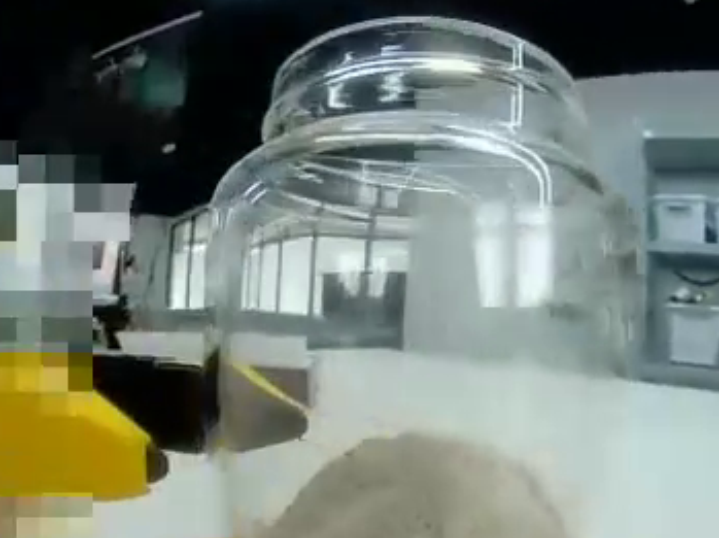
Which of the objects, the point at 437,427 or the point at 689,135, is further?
the point at 689,135

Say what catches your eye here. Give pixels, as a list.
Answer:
- cup (408, 370)

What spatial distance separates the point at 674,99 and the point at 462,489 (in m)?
3.013

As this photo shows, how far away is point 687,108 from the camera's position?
2017mm

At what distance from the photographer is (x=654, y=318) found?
81.48 inches

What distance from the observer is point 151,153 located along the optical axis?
31.99 inches

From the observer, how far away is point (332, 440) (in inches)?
2.67

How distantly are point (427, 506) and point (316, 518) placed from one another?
0.063 ft

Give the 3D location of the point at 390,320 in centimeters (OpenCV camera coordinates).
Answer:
(0.5, 0.8, 7.0)

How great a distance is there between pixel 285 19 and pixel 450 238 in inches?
114.77

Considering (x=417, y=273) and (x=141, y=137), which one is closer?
(x=417, y=273)

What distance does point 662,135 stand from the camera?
5.483 feet

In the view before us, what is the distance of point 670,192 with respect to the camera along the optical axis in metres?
2.062

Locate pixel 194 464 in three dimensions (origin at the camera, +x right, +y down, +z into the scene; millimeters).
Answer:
(-132, 146, 298)

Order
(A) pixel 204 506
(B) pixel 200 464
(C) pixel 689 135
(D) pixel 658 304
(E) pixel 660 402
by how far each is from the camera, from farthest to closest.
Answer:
(D) pixel 658 304 → (C) pixel 689 135 → (E) pixel 660 402 → (B) pixel 200 464 → (A) pixel 204 506

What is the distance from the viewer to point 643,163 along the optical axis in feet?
5.615

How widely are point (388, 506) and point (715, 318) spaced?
6.845 ft

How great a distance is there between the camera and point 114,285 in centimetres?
83.4
